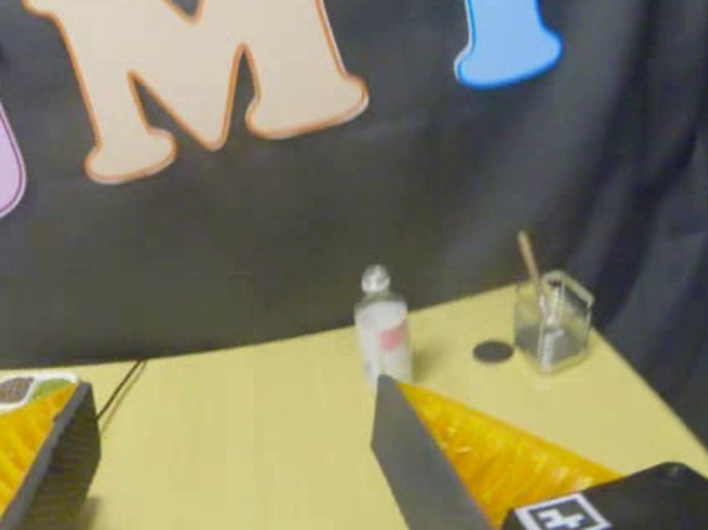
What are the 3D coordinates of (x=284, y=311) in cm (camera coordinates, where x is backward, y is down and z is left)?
(-80.3, 8.0, 10.0)

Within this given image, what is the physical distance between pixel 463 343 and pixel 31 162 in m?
0.652

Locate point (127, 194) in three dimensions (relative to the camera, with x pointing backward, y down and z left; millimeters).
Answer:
(-670, -101, 300)

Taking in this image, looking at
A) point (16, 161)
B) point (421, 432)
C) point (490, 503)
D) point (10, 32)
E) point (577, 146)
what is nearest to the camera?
point (490, 503)

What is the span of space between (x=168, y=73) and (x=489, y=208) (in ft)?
1.607

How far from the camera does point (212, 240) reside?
726 mm

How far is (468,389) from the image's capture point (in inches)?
25.81

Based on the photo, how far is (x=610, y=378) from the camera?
0.607 meters

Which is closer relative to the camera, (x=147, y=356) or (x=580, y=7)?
(x=580, y=7)

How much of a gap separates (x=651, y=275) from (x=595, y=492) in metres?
0.945

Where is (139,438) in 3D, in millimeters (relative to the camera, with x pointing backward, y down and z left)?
(-651, 273, 266)

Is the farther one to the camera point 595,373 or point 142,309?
point 142,309

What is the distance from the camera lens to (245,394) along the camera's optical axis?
71.6cm

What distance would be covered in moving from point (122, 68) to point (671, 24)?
0.819 metres

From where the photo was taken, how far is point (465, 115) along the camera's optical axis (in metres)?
0.696

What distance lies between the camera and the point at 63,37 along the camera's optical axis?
544mm

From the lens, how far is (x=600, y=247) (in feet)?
2.714

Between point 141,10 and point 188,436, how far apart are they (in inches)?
24.16

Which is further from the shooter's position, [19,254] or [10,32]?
[19,254]

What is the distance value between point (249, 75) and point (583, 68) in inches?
18.62

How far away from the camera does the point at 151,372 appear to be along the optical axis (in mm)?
786

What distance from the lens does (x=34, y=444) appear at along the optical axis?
4.24 inches

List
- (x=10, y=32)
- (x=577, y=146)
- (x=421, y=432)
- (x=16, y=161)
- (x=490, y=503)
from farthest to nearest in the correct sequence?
1. (x=577, y=146)
2. (x=16, y=161)
3. (x=10, y=32)
4. (x=421, y=432)
5. (x=490, y=503)
